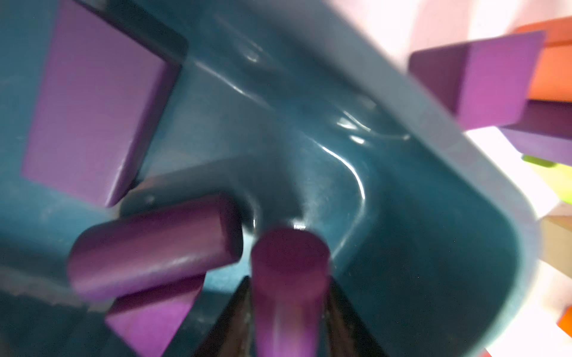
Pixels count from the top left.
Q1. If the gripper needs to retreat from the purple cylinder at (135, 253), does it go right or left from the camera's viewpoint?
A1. right

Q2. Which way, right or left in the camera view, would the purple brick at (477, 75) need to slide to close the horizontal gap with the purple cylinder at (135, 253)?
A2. left

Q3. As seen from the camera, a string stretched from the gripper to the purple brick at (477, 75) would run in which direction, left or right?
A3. right

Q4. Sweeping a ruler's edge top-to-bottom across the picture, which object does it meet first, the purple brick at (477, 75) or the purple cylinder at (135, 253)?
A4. the purple brick

